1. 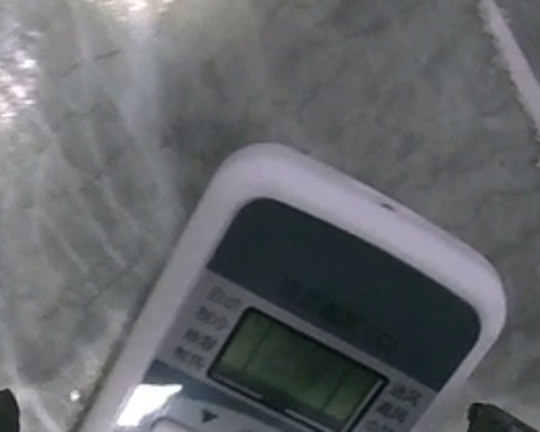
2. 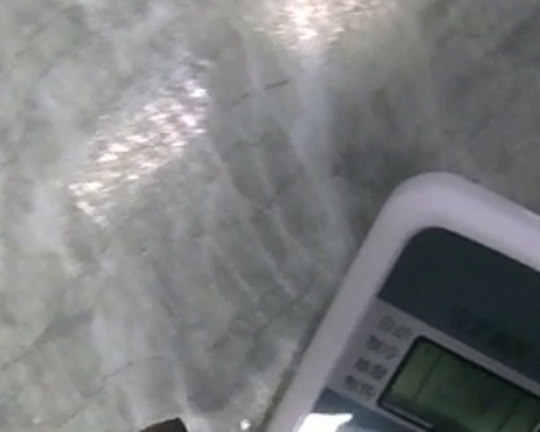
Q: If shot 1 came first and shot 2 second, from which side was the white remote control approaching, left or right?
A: left
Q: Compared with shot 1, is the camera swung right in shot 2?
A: no
